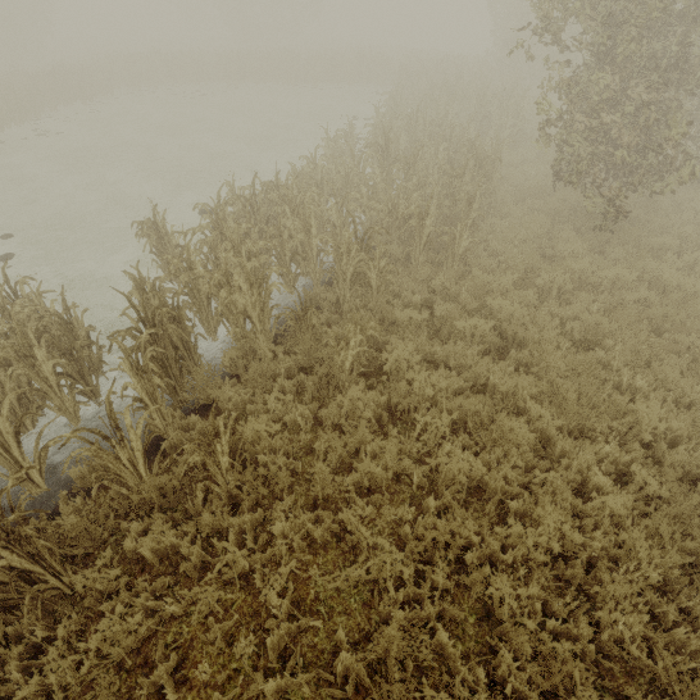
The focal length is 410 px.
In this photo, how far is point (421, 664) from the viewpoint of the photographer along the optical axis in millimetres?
3771

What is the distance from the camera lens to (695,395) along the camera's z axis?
5.88 m

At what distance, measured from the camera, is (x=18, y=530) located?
331 cm

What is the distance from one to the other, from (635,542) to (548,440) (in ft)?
5.31

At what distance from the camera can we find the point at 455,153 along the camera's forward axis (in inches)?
517

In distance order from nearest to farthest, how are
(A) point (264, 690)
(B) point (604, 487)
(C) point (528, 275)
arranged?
(A) point (264, 690) → (B) point (604, 487) → (C) point (528, 275)

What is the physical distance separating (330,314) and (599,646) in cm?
574

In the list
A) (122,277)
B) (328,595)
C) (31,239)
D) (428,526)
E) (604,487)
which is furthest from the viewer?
(31,239)

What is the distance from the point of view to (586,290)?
8.01 metres

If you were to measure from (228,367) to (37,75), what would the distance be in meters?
27.4

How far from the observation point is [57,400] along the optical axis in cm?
552

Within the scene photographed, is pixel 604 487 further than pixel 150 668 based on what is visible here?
Yes

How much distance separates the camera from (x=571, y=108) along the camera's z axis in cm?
879

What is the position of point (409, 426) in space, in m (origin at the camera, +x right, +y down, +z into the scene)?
(0.84, 1.10, 5.90)

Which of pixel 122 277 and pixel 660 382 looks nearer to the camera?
pixel 660 382

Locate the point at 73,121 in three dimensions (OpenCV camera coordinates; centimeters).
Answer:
(-1517, -1252, 2210)

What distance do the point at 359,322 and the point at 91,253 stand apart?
8506 mm

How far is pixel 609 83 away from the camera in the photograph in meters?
8.53

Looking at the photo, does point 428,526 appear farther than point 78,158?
No

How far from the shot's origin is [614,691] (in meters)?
3.66

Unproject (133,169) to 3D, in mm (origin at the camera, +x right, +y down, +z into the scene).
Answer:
(-8749, -7261, 16353)

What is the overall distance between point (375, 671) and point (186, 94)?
109ft
